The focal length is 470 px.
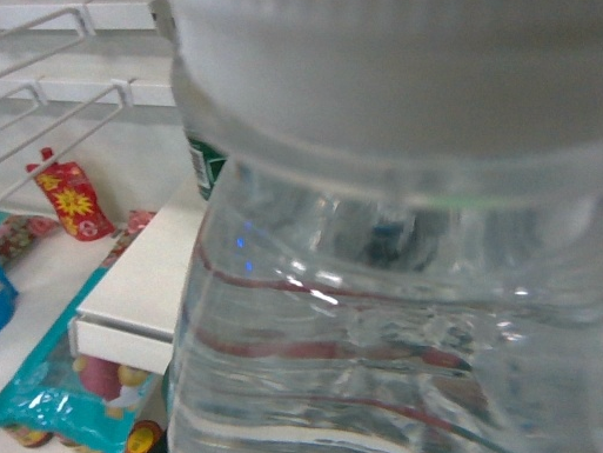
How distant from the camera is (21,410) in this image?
54.5cm

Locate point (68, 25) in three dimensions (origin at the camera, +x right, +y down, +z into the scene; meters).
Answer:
(-0.282, -0.244, 0.568)

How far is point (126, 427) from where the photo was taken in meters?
0.52

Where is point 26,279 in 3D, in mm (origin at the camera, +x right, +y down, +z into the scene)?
(-444, 86, 754)

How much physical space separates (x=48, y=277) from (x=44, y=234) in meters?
0.12

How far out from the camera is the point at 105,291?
0.39 m

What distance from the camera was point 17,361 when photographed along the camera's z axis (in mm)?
631

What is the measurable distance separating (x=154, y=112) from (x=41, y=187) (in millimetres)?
255

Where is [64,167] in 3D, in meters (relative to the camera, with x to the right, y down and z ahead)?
(-0.368, -0.091, 0.725)

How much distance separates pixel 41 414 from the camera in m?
0.54

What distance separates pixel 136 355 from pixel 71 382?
258 mm

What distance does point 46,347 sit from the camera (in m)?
0.62

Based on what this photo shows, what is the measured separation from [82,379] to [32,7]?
0.46m

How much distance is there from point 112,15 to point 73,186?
0.998ft

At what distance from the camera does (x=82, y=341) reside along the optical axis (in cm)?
37.1

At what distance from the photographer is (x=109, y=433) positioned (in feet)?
1.67

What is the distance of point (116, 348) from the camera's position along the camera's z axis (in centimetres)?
36.1
